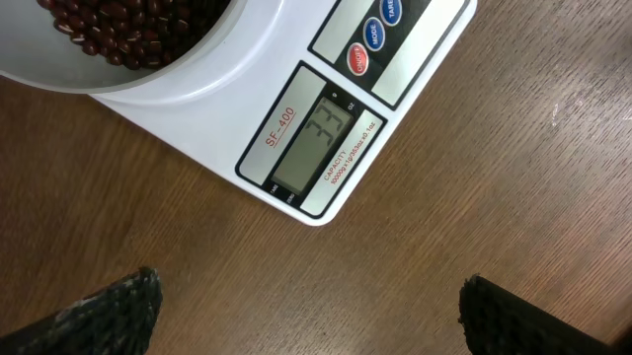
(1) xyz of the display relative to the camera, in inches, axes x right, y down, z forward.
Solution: (0.3, -1.2, 6.7)
